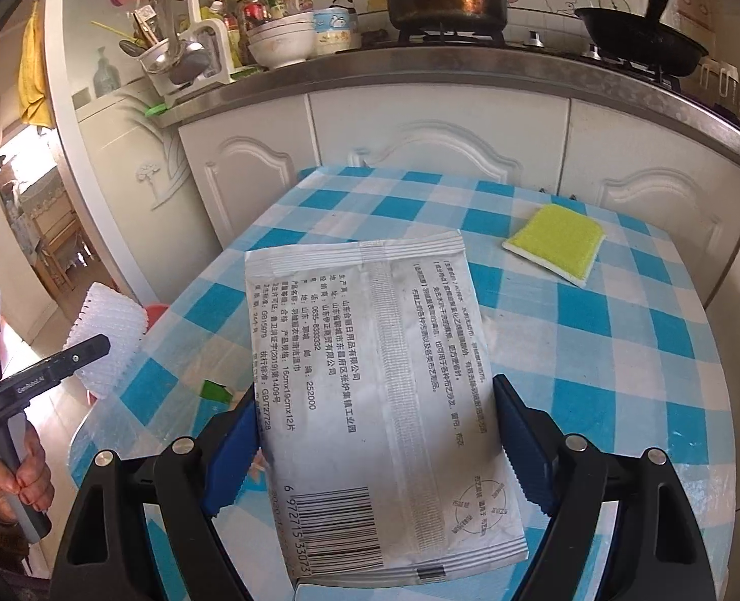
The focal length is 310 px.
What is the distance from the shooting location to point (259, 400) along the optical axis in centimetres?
9.7

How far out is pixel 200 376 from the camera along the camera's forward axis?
234mm

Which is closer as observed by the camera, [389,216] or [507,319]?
[507,319]

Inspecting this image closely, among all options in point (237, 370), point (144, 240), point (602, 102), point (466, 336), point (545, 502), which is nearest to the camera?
point (545, 502)

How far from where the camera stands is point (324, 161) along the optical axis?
52.8 cm

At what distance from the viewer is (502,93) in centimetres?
33.6

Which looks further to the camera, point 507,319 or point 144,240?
point 144,240

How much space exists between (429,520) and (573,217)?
1.201 feet

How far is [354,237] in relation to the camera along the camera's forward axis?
0.350m

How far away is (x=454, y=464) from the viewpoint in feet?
0.295

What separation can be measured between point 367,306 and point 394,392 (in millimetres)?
33

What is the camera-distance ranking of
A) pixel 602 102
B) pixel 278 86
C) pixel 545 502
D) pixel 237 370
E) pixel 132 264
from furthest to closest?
pixel 132 264
pixel 278 86
pixel 602 102
pixel 237 370
pixel 545 502

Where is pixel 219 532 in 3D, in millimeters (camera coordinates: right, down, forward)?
(-99, 149, 142)

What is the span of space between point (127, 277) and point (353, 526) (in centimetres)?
81.9

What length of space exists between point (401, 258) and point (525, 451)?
0.277 ft

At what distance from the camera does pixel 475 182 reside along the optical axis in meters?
0.429

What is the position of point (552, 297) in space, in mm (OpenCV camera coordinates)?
(169, -3, 255)

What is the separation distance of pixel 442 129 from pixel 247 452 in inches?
18.51

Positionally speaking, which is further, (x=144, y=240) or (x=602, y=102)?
(x=144, y=240)

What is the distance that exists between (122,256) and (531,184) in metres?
0.879

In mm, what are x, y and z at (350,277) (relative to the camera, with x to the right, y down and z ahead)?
(-7, -9, 120)

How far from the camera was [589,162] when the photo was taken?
1.127 ft

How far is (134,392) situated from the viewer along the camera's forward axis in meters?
0.224
